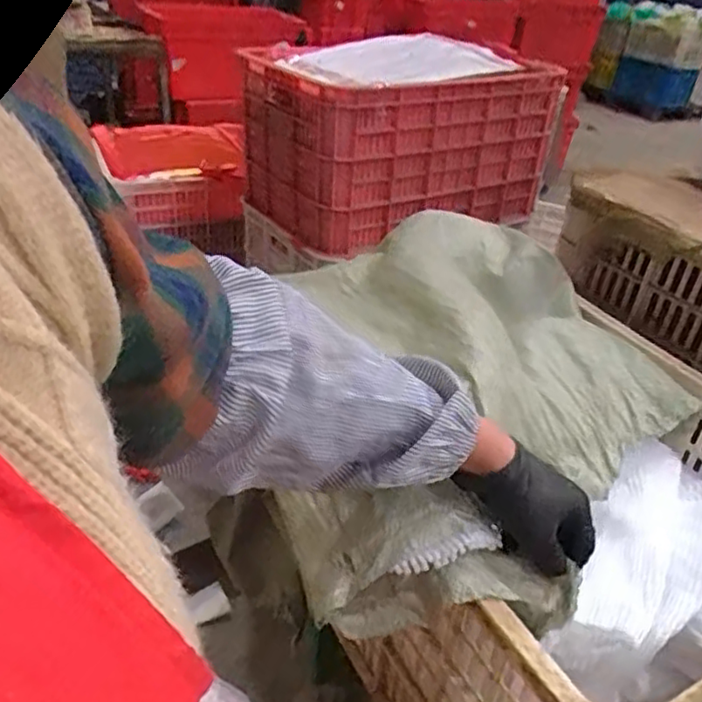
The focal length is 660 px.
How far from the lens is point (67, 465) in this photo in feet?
0.606

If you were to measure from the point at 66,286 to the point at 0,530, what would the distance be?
0.248 ft

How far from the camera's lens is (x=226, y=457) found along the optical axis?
1.299 feet

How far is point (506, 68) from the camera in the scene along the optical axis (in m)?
1.308

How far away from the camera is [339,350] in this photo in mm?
431

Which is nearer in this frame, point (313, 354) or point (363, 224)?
point (313, 354)

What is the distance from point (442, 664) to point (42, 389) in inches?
19.39

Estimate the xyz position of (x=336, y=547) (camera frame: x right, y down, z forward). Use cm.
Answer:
(-1.1, 15.3, 51.3)

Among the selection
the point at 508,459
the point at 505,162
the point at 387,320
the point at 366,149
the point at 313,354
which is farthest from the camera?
the point at 505,162

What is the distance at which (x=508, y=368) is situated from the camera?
0.628m

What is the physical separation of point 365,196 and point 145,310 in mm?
1013

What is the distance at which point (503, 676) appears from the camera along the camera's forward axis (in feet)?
1.628

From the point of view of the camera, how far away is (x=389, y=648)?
0.656 meters

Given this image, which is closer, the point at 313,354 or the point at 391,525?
the point at 313,354

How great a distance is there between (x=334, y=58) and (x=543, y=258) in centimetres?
74.1

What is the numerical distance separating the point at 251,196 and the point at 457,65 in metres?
0.502

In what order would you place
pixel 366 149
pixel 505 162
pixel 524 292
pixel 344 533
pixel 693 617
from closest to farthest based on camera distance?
pixel 344 533
pixel 693 617
pixel 524 292
pixel 366 149
pixel 505 162

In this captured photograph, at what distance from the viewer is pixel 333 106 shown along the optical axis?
107.3 cm

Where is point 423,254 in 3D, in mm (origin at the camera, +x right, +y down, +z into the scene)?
(85, -114, 776)

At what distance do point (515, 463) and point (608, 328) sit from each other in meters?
0.399

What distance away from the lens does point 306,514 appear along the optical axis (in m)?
0.541

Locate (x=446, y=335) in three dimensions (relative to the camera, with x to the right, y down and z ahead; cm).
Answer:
(9.4, -1.5, 64.5)

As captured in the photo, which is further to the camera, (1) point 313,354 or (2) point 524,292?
(2) point 524,292
